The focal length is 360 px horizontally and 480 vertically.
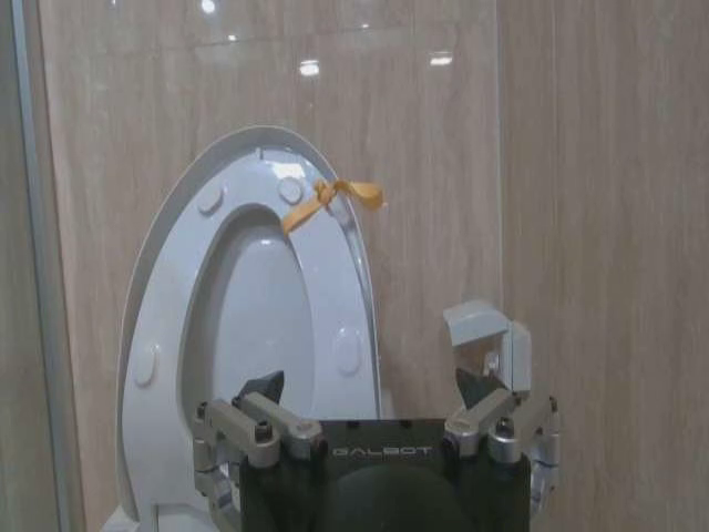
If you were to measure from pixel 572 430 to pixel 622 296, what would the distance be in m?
0.209

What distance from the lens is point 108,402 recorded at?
2.890 feet

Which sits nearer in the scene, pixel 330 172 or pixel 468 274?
pixel 330 172

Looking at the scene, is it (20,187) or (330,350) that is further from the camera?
(20,187)

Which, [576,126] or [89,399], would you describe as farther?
[89,399]

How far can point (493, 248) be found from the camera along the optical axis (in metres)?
0.851

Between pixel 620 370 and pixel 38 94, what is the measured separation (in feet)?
3.977

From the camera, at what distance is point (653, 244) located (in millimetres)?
390

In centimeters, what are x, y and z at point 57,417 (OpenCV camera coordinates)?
(-75.8, 27.8, 88.8)

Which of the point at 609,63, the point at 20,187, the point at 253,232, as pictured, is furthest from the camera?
the point at 20,187

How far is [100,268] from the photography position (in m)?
0.884

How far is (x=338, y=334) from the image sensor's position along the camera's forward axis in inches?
19.94

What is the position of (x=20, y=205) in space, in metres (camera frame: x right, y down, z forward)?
(-0.787, -0.111, 0.825)

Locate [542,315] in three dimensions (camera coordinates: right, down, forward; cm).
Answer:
(33.4, 6.2, 65.5)

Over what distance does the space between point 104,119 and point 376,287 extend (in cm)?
72.0

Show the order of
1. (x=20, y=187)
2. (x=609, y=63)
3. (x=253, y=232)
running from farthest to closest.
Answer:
1. (x=20, y=187)
2. (x=253, y=232)
3. (x=609, y=63)

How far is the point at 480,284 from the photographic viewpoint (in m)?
0.857

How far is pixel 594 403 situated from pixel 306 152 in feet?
1.692

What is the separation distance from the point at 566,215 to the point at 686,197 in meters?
0.212

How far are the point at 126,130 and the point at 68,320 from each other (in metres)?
0.391

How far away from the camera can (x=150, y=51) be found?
0.833 meters

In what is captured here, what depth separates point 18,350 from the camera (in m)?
0.818

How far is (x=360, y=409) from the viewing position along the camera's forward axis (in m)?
0.486
